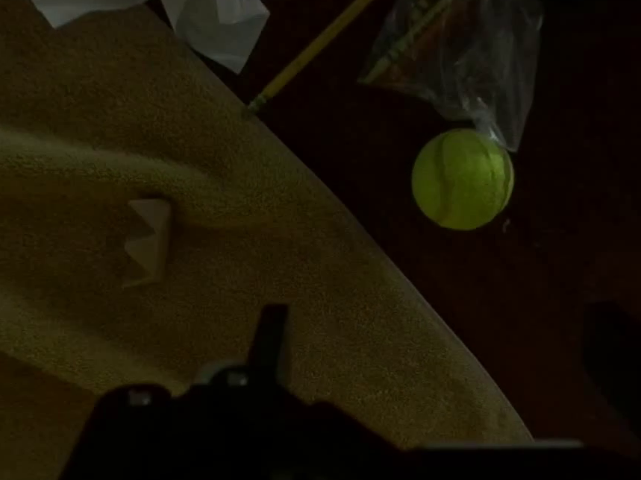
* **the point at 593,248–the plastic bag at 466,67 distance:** 205 mm
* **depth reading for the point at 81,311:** 372 mm
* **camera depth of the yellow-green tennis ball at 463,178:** 320 mm
